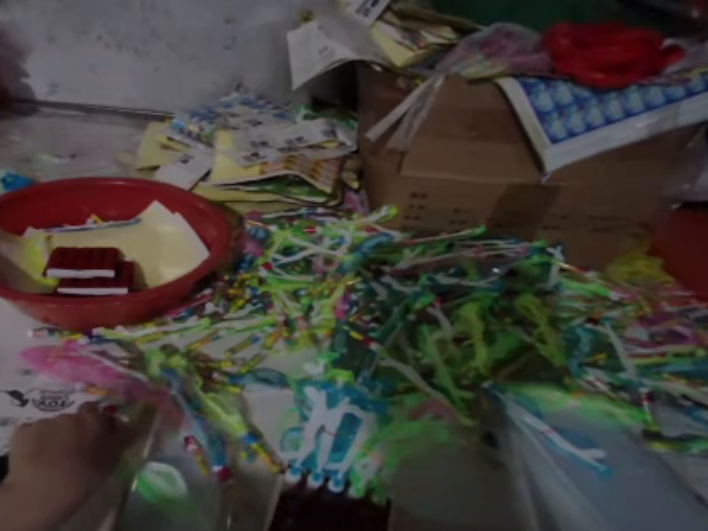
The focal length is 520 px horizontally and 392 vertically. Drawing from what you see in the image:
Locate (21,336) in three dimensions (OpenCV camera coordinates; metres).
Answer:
(-0.399, 0.116, 0.557)

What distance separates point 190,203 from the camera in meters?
0.682

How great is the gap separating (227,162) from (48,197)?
0.304 meters

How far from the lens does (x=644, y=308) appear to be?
32.50 inches

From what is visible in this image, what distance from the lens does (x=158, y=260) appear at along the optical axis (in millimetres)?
674

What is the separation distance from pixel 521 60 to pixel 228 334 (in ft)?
1.756

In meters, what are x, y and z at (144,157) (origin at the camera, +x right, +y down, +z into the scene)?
(-0.401, -0.281, 0.955)

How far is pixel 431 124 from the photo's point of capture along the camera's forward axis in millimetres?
738

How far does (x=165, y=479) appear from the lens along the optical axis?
447 millimetres

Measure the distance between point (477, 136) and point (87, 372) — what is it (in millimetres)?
610

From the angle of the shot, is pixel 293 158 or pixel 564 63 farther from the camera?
pixel 293 158

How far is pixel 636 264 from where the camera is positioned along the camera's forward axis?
101.6 centimetres

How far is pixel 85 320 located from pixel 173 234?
222mm

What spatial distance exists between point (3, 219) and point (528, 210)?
28.58 inches

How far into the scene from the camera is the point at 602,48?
0.646 metres

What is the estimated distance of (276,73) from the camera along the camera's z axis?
0.998m

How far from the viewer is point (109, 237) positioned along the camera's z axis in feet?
2.280

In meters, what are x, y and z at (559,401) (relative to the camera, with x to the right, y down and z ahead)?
(0.202, 0.189, 0.625)

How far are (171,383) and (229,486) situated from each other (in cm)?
13.6
